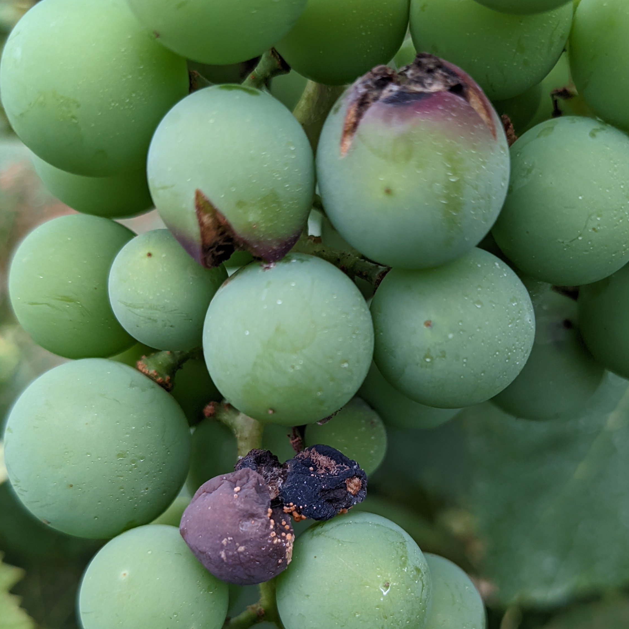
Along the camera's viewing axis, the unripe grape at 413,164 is 80 mm out.
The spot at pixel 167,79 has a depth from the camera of 90 mm.
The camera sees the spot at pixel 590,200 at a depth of 91 mm.
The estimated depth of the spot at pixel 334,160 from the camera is 83 mm.
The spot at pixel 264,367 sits 84 mm from the camera.
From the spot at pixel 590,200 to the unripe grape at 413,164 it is 20 mm.
